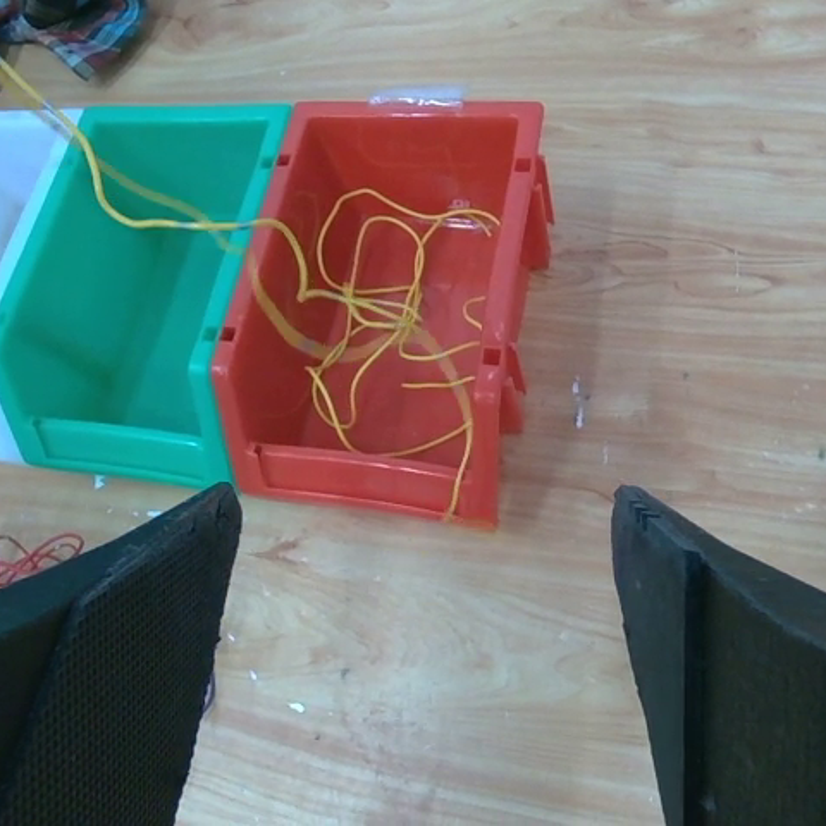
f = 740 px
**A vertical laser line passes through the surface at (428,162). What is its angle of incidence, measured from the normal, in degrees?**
84°

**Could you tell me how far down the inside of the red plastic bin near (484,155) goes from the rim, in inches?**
2.9 in

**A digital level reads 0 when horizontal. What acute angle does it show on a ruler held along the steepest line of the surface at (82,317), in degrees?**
89°

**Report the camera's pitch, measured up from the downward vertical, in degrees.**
26°

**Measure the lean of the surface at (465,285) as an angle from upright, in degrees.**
89°

